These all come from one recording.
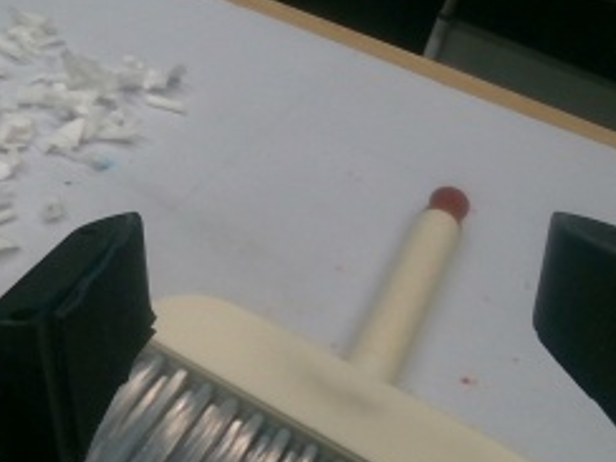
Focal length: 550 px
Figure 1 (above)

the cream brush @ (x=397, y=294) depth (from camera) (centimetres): 25.1
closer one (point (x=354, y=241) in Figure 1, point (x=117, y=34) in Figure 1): point (x=354, y=241) in Figure 1
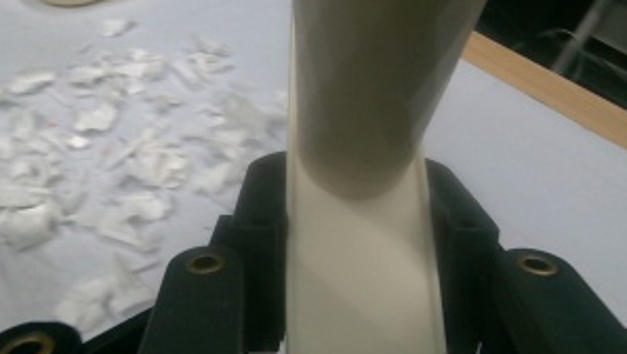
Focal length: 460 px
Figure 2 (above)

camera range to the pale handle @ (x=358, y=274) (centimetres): 8.2
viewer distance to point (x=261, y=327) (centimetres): 7.9
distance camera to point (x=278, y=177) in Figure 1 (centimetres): 30.6
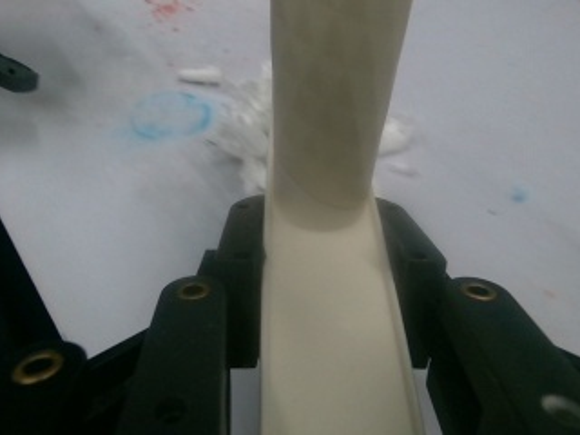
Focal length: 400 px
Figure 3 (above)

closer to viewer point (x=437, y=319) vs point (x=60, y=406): point (x=60, y=406)
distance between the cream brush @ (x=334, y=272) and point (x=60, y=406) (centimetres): 5.4
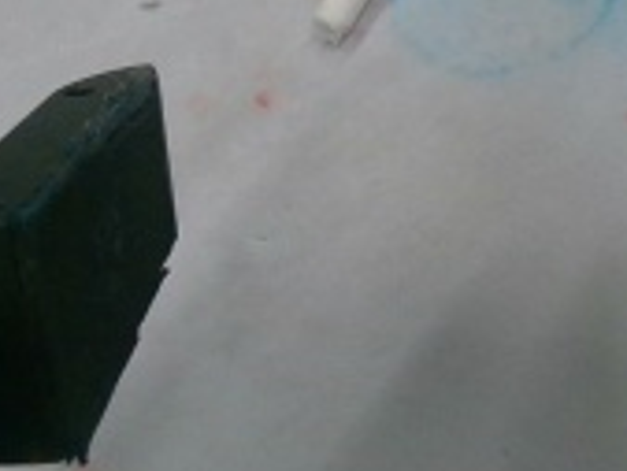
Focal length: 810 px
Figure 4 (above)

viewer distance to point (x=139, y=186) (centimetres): 10.4
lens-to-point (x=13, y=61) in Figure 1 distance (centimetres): 33.5
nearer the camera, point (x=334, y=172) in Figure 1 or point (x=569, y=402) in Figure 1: point (x=569, y=402) in Figure 1
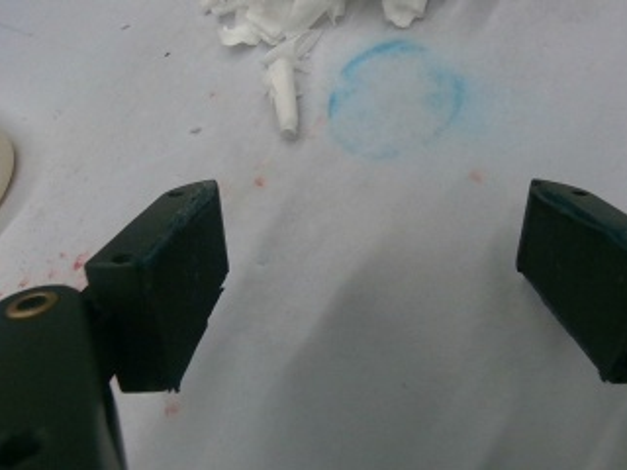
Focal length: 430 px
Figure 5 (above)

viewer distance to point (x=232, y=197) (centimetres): 15.0
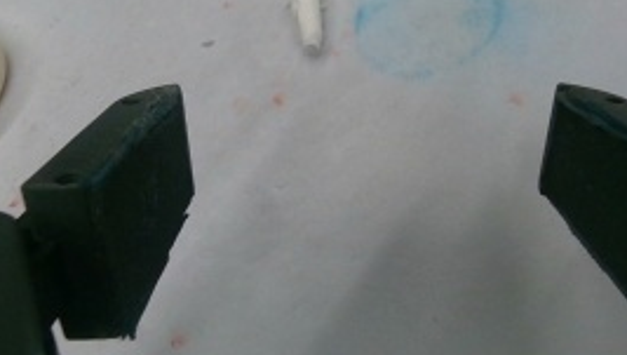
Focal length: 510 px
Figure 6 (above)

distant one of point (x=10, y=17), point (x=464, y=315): point (x=10, y=17)
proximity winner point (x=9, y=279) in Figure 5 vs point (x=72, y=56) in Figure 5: point (x=9, y=279) in Figure 5
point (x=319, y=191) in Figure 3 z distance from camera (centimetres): 9.3
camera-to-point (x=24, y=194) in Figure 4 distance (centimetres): 8.0
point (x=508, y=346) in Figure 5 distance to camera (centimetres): 9.7
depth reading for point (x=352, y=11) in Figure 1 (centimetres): 179.2
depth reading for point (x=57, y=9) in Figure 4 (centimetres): 19.3
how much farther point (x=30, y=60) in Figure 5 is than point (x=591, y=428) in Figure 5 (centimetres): 16.8
